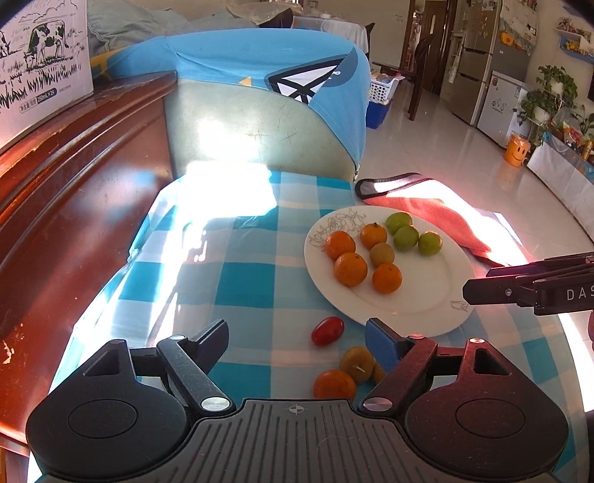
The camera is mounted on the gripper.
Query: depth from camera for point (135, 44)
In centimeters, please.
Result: around 28.7 centimetres
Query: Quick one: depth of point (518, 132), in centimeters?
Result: around 178.5 centimetres
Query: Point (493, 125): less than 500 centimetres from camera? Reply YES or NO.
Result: YES
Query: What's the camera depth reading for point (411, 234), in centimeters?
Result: around 30.4 centimetres
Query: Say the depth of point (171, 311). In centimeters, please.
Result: around 23.9 centimetres
